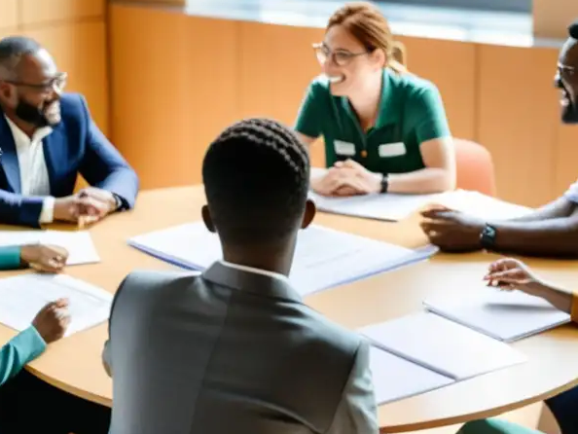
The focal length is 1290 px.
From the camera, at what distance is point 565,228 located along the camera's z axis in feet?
10.6

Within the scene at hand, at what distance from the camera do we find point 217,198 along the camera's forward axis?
198 centimetres

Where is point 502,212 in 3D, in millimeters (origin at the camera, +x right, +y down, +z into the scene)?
(603, -12, 3623)

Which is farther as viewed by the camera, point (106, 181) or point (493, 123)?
point (493, 123)

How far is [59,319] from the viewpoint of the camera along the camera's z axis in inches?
106

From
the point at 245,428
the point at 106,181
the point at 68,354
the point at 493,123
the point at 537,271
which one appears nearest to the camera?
the point at 245,428

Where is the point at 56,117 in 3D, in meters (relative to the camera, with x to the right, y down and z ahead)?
(-0.69, -0.30, 3.82)

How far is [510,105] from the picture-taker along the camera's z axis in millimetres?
5090

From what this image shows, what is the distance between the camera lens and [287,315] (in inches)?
76.3

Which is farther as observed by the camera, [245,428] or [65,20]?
[65,20]

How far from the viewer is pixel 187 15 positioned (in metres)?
6.10

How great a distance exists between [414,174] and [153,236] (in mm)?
921

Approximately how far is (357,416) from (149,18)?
4595mm

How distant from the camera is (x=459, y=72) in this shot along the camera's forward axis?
520 cm

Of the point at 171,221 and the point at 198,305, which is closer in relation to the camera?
the point at 198,305

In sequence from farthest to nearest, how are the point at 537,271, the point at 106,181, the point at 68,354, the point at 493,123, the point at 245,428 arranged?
1. the point at 493,123
2. the point at 106,181
3. the point at 537,271
4. the point at 68,354
5. the point at 245,428

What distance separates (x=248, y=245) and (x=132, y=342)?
0.24m

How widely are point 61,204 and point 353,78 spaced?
3.46ft

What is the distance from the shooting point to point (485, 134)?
17.0ft

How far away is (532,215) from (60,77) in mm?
1432

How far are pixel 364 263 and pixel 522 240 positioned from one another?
1.37 feet

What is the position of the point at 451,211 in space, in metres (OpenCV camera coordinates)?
(0.42, -0.01, 3.32)
